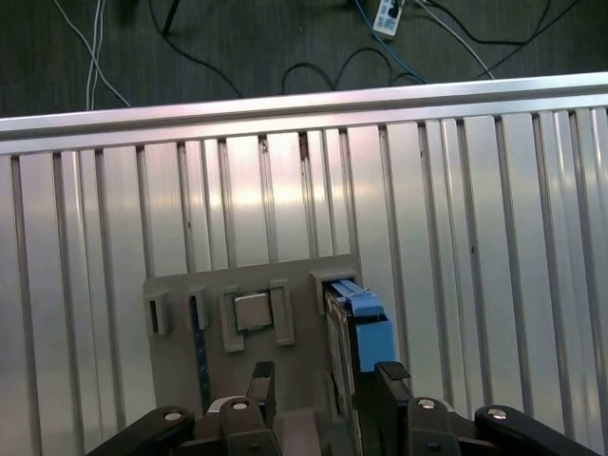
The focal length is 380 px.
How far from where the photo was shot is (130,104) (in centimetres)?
120.2

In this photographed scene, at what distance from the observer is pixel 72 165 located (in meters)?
0.363

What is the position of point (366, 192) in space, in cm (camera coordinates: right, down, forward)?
(6.4, -4.0, 37.4)

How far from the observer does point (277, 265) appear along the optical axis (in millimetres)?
360

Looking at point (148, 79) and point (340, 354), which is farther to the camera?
point (148, 79)

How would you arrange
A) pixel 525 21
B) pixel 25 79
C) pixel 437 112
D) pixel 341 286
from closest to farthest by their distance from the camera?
pixel 341 286, pixel 437 112, pixel 25 79, pixel 525 21

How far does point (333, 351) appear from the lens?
299 millimetres

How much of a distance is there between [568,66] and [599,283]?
1258mm

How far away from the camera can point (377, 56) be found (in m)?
1.240

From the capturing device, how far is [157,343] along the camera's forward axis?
0.354 metres

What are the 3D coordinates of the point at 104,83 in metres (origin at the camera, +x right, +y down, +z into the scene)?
(-0.633, -0.480, 1.201)

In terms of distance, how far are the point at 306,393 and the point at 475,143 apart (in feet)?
0.980

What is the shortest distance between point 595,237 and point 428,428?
1.289ft

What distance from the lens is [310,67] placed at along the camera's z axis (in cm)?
122.6

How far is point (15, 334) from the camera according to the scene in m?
0.356

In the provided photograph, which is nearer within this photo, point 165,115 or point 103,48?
point 165,115

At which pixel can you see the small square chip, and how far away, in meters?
[252,310], 0.348 meters

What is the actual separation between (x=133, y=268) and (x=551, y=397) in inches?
17.08
